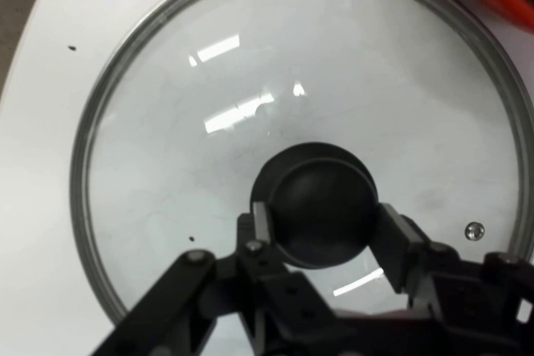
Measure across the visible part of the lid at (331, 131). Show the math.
True span ≈ 24.6 cm
Endpoints: (72, 172), (529, 101)
Apparent span = √((529 − 72)² + (172 − 101)²) = 462 px
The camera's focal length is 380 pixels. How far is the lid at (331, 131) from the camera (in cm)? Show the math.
Depth = focal length × true span / apparent span = 380 × 24.6 / 462 = 20.2 cm
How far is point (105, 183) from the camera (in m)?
0.20
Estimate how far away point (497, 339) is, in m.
0.08
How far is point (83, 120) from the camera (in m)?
0.20
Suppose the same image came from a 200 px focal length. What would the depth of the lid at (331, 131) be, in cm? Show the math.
Depth = focal length × true span / apparent span = 200 × 24.6 / 462 = 10.6 cm
